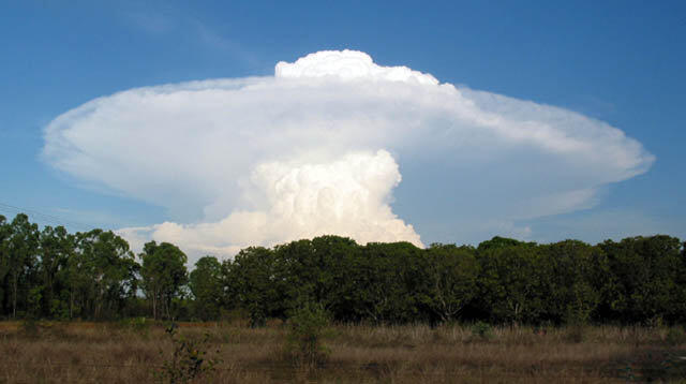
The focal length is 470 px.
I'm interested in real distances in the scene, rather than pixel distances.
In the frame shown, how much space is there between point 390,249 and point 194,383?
1812 cm

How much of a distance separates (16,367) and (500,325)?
20.1 meters

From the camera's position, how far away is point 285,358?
543 inches

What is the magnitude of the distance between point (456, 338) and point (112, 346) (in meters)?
12.6

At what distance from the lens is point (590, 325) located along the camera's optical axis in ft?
69.7

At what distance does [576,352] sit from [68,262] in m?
48.3

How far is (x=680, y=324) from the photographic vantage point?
22.8m

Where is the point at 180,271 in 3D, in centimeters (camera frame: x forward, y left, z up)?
(5238, 1800, -885)

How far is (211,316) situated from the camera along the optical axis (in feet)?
96.7

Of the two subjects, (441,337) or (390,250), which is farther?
(390,250)

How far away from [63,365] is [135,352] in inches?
93.5

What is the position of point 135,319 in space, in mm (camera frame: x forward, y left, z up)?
(20562, 9027, -5528)

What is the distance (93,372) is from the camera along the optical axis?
10742 mm

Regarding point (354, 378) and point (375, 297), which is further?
point (375, 297)

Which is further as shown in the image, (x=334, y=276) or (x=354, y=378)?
(x=334, y=276)

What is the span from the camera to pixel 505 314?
2391cm

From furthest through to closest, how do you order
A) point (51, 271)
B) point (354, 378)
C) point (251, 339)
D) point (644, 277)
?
1. point (51, 271)
2. point (644, 277)
3. point (251, 339)
4. point (354, 378)

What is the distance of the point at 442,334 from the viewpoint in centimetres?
1959

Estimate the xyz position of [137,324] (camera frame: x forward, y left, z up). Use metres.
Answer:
(19.69, 8.55, -5.52)

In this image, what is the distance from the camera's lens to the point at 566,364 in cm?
1342

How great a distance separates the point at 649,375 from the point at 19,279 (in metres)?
54.5

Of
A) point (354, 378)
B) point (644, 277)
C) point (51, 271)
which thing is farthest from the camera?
point (51, 271)

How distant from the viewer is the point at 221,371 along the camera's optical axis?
1093cm
